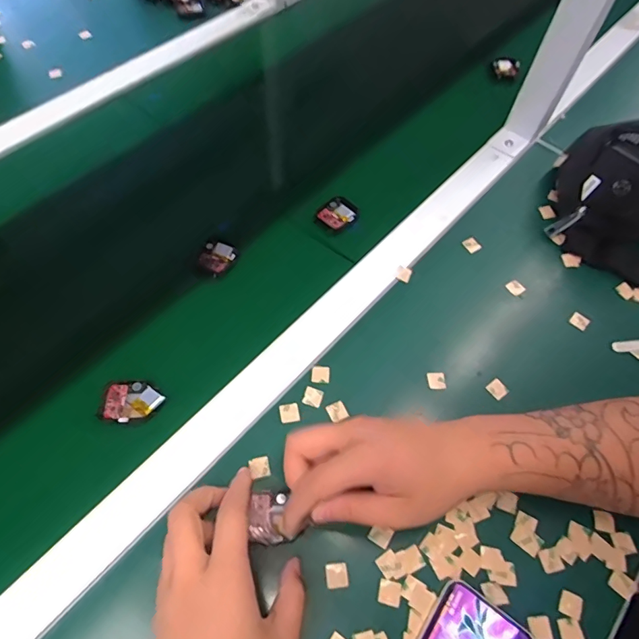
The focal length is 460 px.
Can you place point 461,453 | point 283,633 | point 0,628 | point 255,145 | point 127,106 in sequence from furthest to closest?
point 255,145, point 0,628, point 127,106, point 461,453, point 283,633

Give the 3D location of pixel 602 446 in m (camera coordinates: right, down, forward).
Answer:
(0.203, 0.091, 0.329)

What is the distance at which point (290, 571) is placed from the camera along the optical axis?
321 mm

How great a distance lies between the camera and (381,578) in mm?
340

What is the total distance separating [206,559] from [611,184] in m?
0.508

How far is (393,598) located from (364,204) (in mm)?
727

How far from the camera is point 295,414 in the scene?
1.297ft

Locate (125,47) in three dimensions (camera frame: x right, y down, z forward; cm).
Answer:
(-27.6, -38.6, 65.2)

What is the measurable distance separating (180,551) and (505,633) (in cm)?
23.3

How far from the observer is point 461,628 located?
32.2 cm

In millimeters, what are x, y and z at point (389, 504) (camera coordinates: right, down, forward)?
(46, 122, 303)

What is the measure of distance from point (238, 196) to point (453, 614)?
779 millimetres

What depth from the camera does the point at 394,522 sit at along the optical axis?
1.002 feet

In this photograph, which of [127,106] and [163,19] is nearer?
[127,106]

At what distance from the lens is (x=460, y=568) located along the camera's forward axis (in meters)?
0.346

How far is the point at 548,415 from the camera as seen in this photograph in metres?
0.349

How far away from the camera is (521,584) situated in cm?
34.4

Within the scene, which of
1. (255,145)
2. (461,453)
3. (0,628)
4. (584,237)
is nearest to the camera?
(461,453)

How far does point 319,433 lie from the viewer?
32.5 cm

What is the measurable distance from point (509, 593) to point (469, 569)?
0.106 ft

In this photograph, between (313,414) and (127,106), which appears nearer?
(313,414)

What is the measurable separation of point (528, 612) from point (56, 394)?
18.35 inches

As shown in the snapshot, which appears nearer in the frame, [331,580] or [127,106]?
[331,580]
